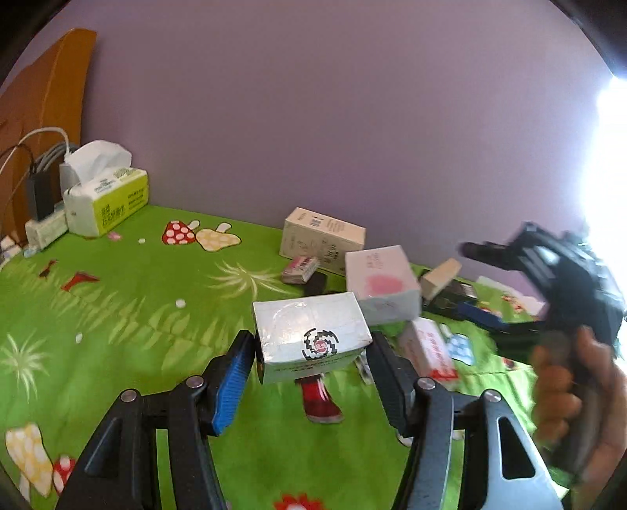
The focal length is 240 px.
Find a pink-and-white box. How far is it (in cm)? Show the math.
Pixel: (382, 283)
Edge pixels: (347, 290), (418, 281)
Size in pixels = sqrt((418 - 347)^2 + (290 - 281)^2) = 72 px
Actual size: about 6.5 cm
Distance from the camera = focal length * actual size / size in pixels = 240 * 6.5 / 72 = 21.7 cm
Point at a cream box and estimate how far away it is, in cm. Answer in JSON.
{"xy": [321, 239], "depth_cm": 28.2}
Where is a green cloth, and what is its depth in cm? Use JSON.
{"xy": [117, 314], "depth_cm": 16.5}
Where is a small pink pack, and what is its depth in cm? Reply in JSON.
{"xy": [299, 269], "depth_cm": 26.6}
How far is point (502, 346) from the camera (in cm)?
17.8
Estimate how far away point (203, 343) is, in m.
0.175
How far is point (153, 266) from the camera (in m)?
0.229
